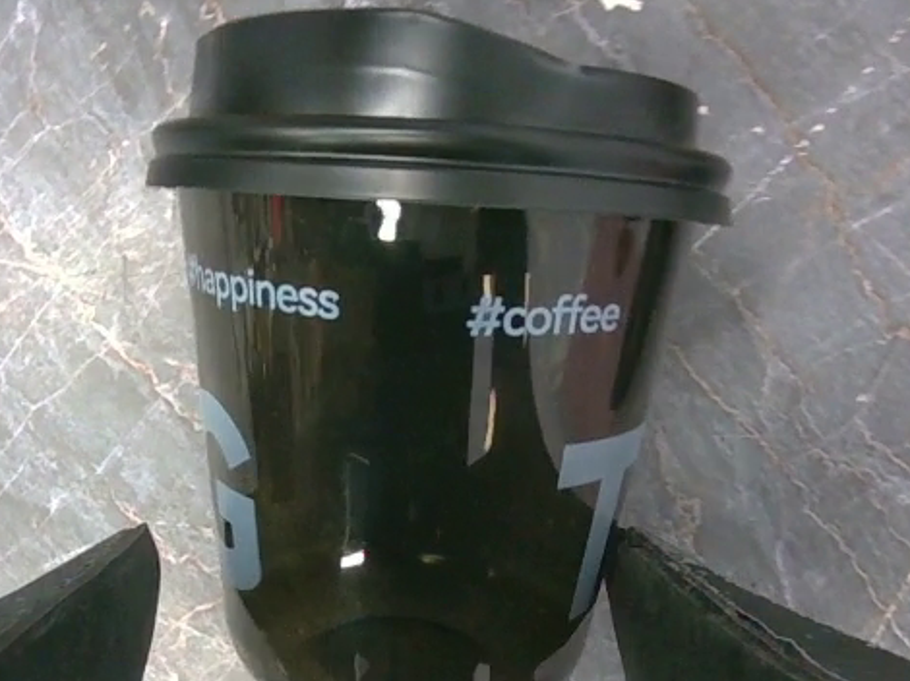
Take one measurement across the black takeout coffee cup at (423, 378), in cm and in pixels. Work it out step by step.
Physical span ≈ 6.9 cm
Edges: (192, 299), (637, 451)
Span in pixels = √((637 - 192)² + (451 - 299)²) = 470 px
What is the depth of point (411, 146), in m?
0.093
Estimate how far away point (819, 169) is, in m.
0.177
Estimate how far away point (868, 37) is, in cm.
17.4
